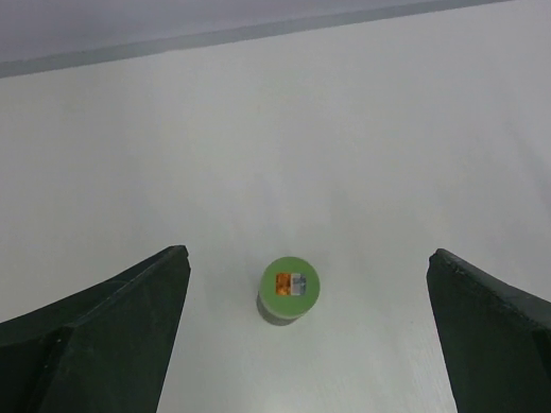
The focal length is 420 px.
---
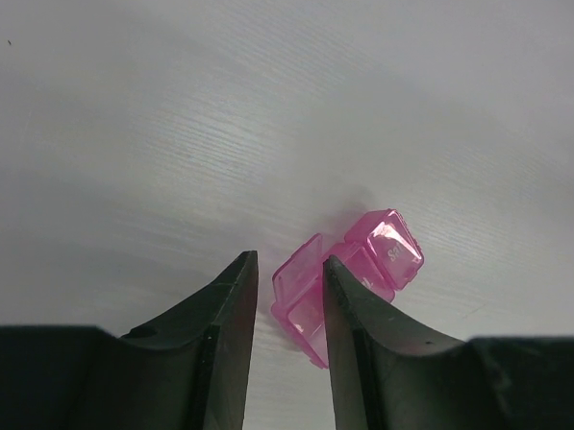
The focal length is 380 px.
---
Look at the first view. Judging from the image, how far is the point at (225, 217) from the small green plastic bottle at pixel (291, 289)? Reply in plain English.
They're about 15.6 cm apart.
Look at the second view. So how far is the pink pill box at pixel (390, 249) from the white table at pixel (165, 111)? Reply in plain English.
12.9 cm or so.
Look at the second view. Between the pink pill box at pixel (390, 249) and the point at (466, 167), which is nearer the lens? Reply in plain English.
The pink pill box at pixel (390, 249) is the nearer one.
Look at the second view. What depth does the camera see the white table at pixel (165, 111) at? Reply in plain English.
17.3 cm.
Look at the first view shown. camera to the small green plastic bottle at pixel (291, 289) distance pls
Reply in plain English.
Looks like 33.9 cm.
